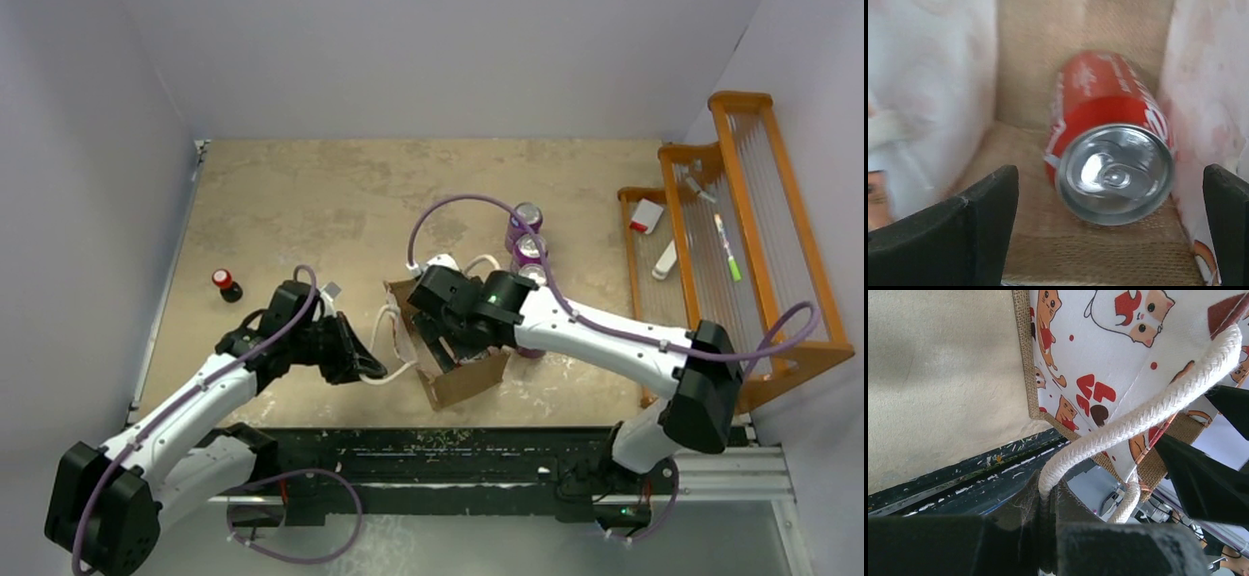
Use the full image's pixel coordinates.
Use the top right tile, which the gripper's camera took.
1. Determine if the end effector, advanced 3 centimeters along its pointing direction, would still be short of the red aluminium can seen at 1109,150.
no
